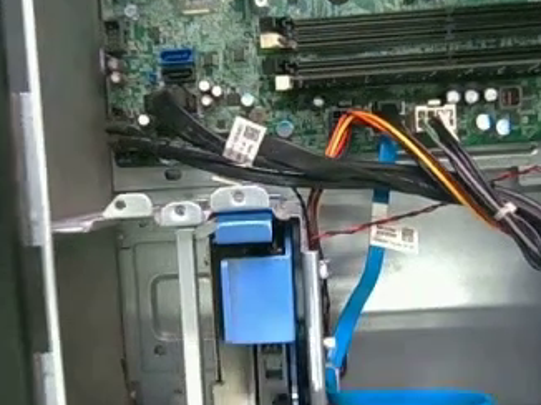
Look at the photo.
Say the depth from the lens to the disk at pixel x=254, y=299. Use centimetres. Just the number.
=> 19.9
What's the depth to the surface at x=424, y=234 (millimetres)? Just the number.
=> 354
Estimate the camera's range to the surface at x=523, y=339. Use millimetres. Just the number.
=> 355
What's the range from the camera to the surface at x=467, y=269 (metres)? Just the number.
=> 0.355
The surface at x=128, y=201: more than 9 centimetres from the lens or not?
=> yes
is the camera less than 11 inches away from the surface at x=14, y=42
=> yes
